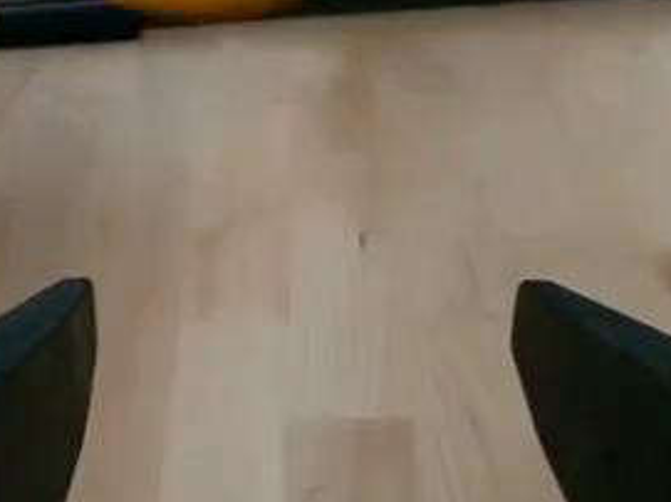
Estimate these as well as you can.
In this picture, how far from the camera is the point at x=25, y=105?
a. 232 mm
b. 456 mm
b
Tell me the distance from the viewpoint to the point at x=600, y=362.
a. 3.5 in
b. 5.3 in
a
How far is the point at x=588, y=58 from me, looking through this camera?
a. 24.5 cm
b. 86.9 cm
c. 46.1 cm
c
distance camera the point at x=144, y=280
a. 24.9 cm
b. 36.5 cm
b
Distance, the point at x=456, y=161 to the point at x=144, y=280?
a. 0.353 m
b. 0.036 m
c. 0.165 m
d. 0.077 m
c
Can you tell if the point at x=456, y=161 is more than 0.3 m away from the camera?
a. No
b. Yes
b
